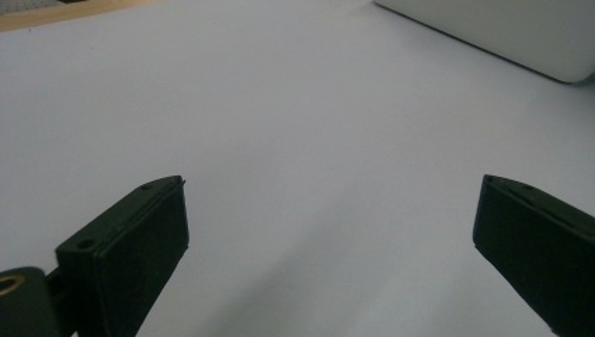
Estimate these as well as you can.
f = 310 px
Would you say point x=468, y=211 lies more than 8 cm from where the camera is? Yes.
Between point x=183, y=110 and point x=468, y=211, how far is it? 21.0 cm.
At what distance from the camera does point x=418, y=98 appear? 27.0 cm.
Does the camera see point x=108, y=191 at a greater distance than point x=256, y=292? Yes.
